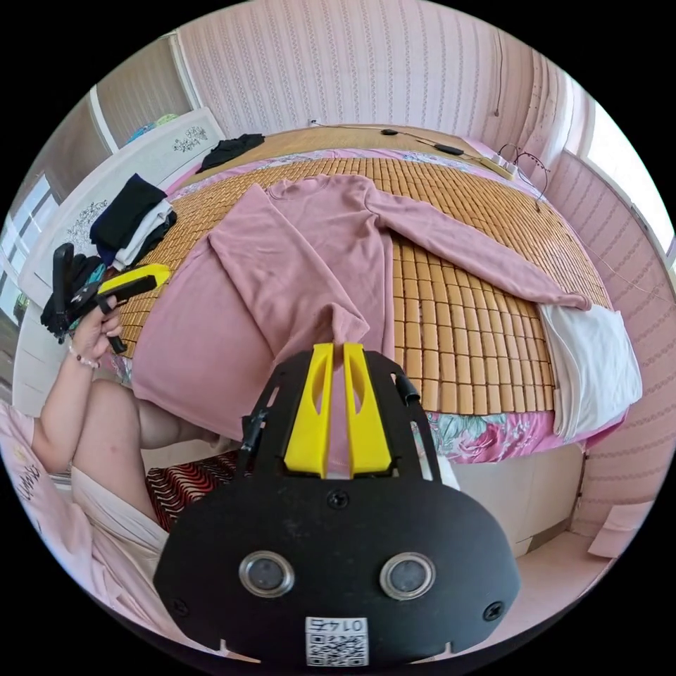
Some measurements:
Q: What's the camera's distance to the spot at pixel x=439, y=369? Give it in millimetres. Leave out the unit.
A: 224
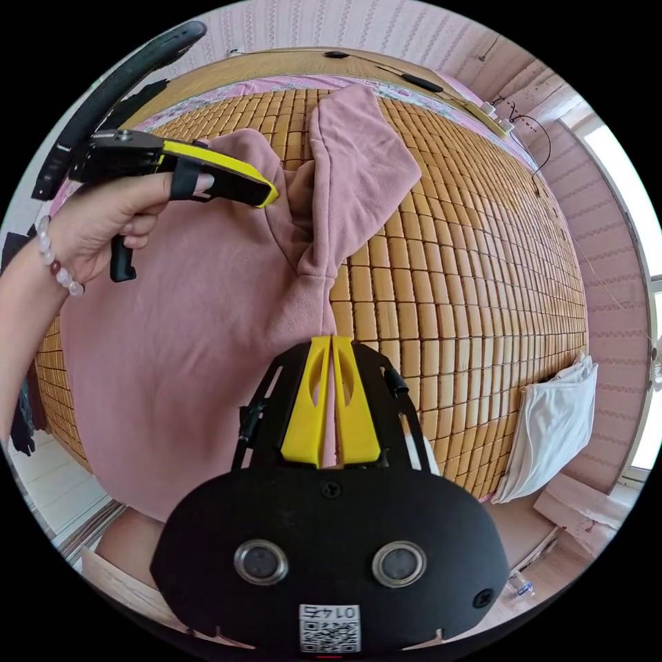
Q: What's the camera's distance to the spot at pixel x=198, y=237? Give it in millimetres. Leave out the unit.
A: 156
